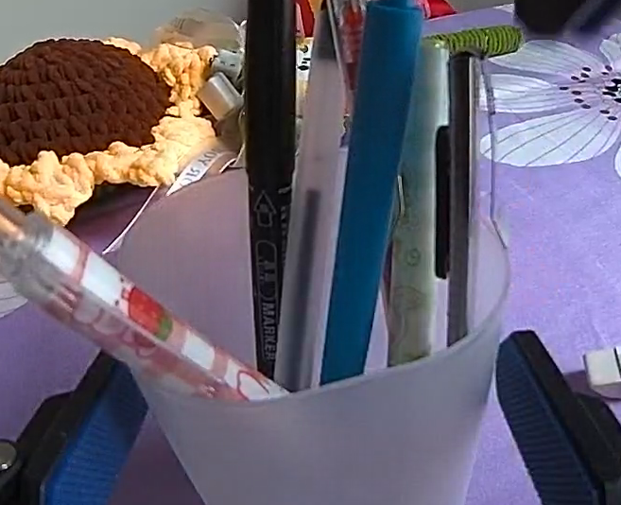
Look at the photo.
Question: Give me the direct distance from pixel [377, 478] to pixel [83, 182]. (in m) No need to be exact.
Answer: 0.21 meters

Question: Is pixel [466, 230] set back farther from the camera than pixel [498, 419]? True or false?
Answer: false

Question: need distance pixel [498, 419] to pixel [466, 230]
(in m) No need to be exact.
Answer: 0.10 meters

Question: dist pixel [453, 427] to pixel [77, 309] in m? No need to be exact.
Answer: 0.07 meters

